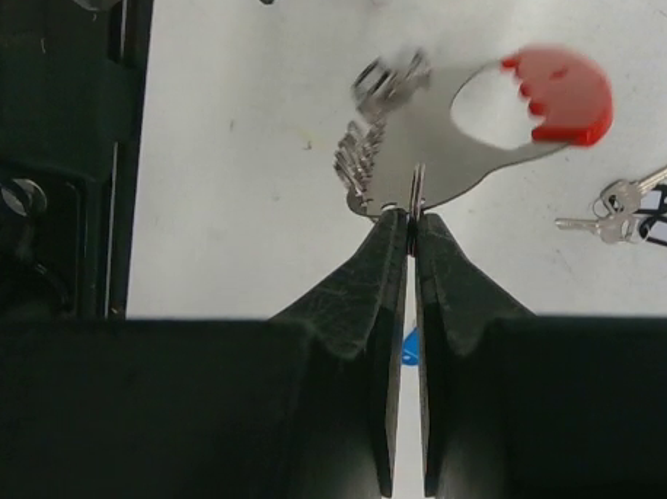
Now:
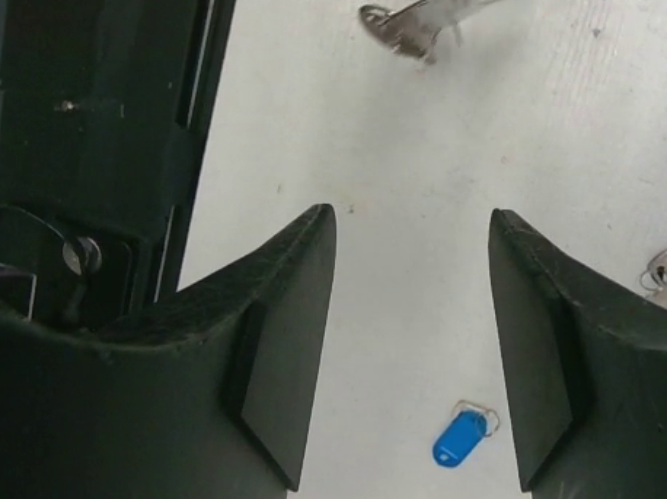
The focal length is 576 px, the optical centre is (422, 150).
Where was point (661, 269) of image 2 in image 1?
[613, 197]
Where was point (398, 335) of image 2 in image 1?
hidden
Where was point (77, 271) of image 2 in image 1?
[22, 213]
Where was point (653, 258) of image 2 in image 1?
[606, 187]
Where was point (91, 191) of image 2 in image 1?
[21, 131]
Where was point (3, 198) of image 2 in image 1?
out of view
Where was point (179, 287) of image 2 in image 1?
[135, 223]
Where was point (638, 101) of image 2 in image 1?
[605, 38]
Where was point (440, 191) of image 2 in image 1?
hidden
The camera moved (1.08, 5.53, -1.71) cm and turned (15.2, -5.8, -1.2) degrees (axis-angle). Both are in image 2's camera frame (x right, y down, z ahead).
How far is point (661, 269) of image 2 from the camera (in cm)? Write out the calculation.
Match in image 1: (613, 197)
Lens distortion: small
Corrected for the turn = (613, 197) rotated by (-15.2, 5.8, 1.2) degrees = (692, 369)
Parallax in y = 369 - 269 = 100 px
Pixels from centre = 369 - 150 = 219 px
Depth = (focal length × move down - pixels from centre × move ahead) / parallax = (576 × 5.53 - 219 × (-1.71)) / 100 = (3185.28 - (-374.49)) / 100 = 3559.77 / 100 = 35.6 cm
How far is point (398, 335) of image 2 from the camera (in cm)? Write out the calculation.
Match in image 1: hidden, so can't triangulate
Depth ≈ 39.2 cm
